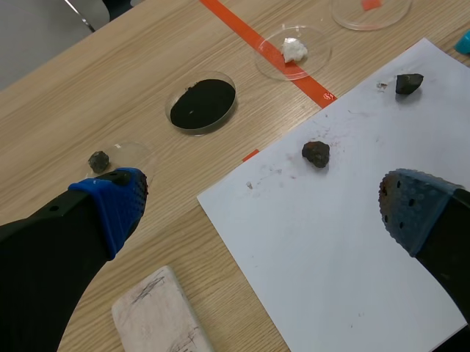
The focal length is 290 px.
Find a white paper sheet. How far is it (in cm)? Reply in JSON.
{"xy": [340, 289], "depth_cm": 22.9}
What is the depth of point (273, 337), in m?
0.225
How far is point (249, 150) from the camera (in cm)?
30.7
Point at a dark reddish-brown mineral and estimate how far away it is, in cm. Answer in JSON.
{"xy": [316, 152], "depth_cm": 26.8}
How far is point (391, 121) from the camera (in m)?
0.282
